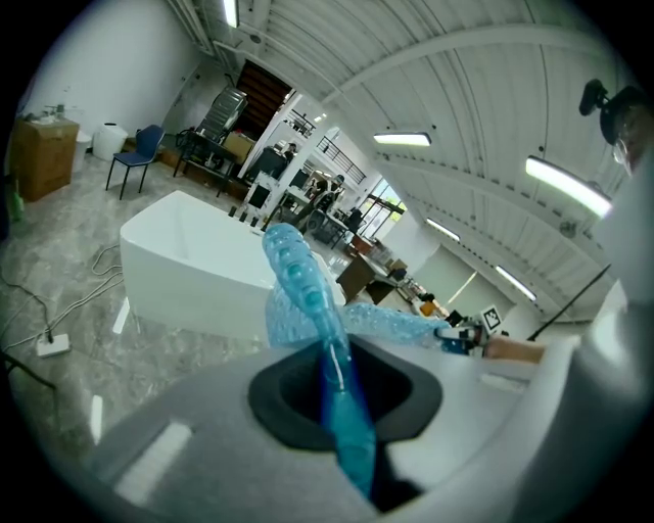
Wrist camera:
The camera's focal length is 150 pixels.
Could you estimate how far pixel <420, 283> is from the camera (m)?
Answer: 5.897 m
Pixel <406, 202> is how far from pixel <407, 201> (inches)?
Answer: 2.0 in
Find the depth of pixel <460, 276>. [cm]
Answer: 484.0 cm
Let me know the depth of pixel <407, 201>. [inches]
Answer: 196.7 in
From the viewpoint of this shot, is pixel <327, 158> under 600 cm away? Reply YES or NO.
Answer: NO
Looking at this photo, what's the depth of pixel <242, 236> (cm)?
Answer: 106.9 cm
